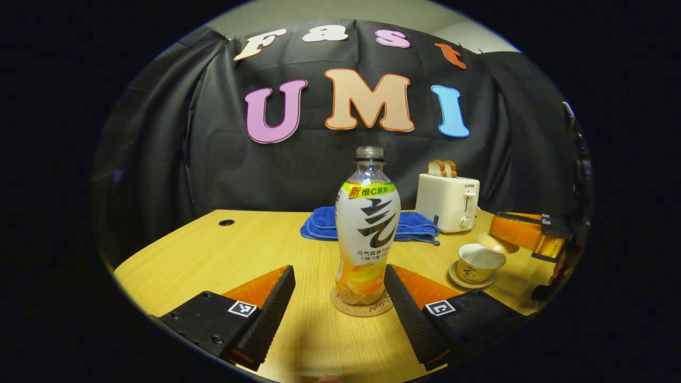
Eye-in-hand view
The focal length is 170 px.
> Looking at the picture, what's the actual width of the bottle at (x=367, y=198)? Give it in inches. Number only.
2.0
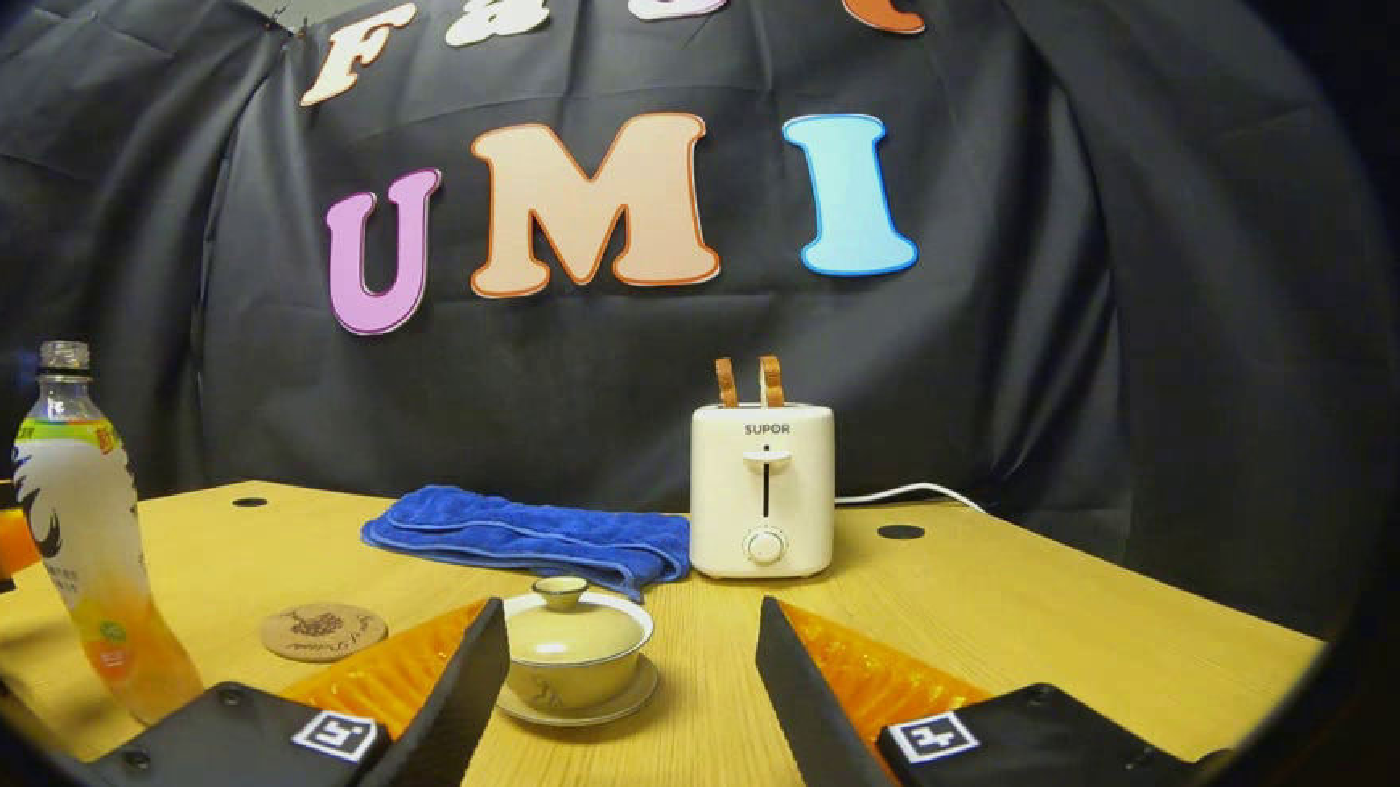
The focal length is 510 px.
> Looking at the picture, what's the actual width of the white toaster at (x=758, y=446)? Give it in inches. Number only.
4.8
